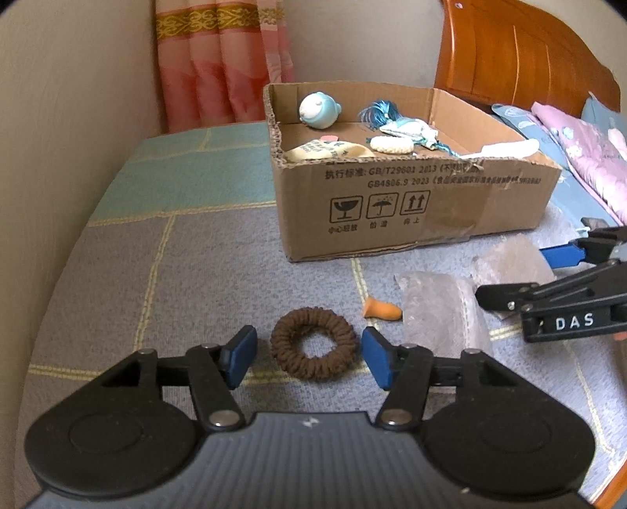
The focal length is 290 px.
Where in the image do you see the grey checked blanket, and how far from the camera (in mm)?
[188, 282], 192 mm

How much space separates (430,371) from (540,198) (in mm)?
230

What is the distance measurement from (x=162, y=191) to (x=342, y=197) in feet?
0.668

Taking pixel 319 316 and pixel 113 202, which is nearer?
pixel 319 316

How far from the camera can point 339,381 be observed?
148mm

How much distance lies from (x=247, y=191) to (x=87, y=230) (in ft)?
0.568

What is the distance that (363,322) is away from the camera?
0.575 feet

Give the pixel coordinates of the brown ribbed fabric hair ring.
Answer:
(312,349)

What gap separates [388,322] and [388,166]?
0.310 ft

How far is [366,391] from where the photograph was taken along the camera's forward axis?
5.69 inches

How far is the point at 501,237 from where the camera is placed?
23.4 cm

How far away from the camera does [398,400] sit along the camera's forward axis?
6.6 centimetres

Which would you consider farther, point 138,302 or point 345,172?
point 138,302

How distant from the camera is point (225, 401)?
0.067 meters

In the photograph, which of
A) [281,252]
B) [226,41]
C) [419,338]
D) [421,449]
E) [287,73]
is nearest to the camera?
[421,449]

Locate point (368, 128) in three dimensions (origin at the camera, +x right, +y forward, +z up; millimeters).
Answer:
(78, 357, 181)

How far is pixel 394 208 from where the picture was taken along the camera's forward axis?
0.601 feet

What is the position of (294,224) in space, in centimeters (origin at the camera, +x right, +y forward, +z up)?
(-1.0, 17.7, 2.4)

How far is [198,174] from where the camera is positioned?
0.289 meters
